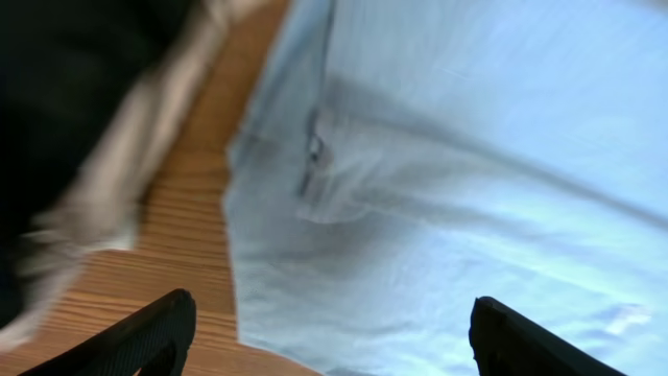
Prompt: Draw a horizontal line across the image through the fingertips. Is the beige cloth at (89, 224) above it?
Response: yes

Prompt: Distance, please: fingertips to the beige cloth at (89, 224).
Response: 4.9 inches

